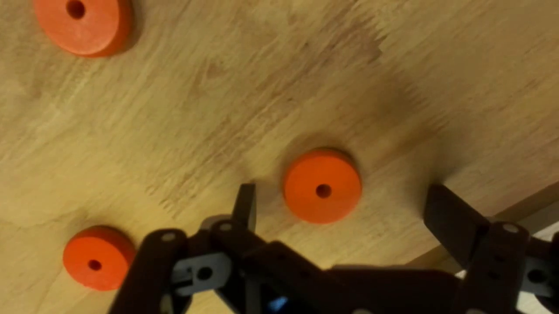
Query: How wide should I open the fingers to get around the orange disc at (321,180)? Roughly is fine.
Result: roughly 36 millimetres
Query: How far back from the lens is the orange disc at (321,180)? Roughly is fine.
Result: Depth: 147 millimetres.
